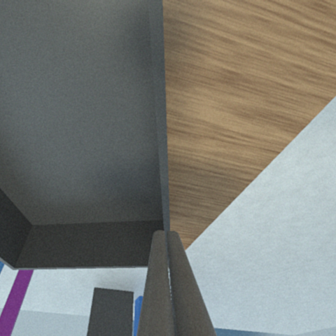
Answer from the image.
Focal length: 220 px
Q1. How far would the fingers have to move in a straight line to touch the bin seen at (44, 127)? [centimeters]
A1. 13.8

